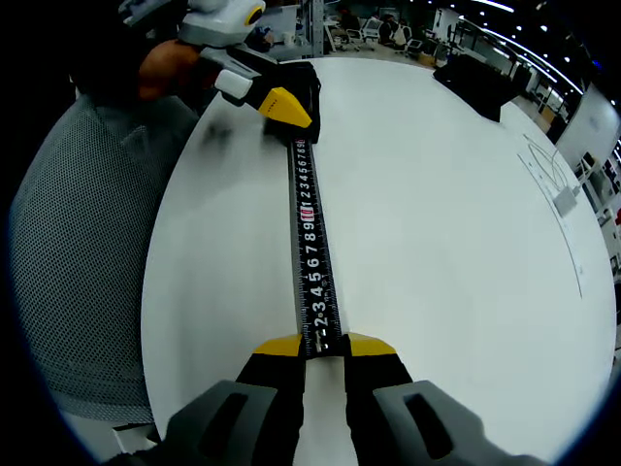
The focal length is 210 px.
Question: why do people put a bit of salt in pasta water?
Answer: to season the pasta

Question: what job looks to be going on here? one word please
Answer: measuring

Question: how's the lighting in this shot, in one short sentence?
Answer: the tabletop is bright, but the edges and the top corners are very dark.

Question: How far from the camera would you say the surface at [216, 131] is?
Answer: The depth is 239 mm.

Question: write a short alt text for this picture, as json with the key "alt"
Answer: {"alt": "two grippers holding a black tape measure stretched out over a white table"}

